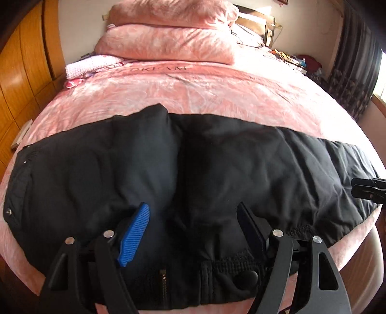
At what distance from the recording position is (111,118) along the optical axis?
0.581 feet

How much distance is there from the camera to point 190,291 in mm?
76

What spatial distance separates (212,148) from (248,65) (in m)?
0.676

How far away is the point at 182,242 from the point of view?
0.105 meters

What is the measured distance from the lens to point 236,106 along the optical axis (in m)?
0.295

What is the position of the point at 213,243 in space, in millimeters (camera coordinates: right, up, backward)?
(16, -68, -103)

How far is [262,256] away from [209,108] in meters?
0.266

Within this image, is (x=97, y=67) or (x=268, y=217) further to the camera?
(x=97, y=67)

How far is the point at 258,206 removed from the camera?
128 mm

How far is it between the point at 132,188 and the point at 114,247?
6.5cm

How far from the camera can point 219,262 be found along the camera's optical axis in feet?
0.302

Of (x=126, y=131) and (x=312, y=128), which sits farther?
(x=312, y=128)

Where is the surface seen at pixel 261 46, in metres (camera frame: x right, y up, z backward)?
(0.734, 1.212, -1.149)

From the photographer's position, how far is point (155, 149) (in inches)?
6.06

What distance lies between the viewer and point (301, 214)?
0.402ft

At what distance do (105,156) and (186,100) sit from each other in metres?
0.216

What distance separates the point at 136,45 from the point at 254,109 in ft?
1.746

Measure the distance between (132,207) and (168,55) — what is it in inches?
23.36

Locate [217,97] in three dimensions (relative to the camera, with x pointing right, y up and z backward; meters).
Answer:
(0.056, 0.135, -0.314)

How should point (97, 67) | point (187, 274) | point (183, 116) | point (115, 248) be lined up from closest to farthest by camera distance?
point (115, 248), point (187, 274), point (183, 116), point (97, 67)

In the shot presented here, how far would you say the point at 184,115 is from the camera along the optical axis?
21.3 cm

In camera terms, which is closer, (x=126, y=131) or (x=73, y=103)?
(x=126, y=131)

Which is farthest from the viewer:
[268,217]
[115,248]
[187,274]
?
[268,217]
